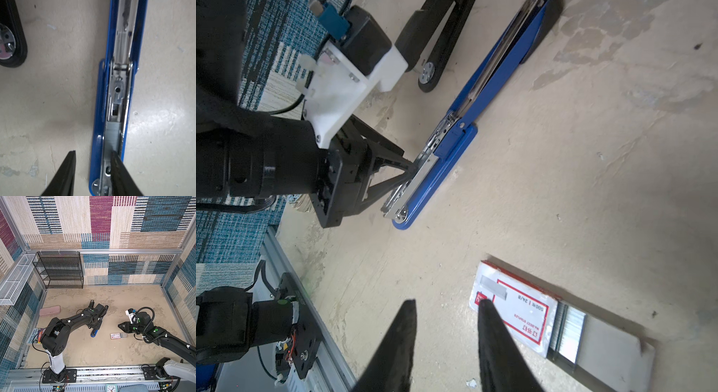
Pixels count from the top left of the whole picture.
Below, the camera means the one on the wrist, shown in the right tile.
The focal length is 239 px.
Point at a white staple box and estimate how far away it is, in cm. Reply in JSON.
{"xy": [512, 314], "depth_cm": 18.5}
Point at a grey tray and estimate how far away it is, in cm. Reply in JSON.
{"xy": [614, 353], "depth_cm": 15.0}
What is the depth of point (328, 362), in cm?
34.4
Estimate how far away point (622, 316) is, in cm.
15.3
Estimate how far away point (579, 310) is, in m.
0.17
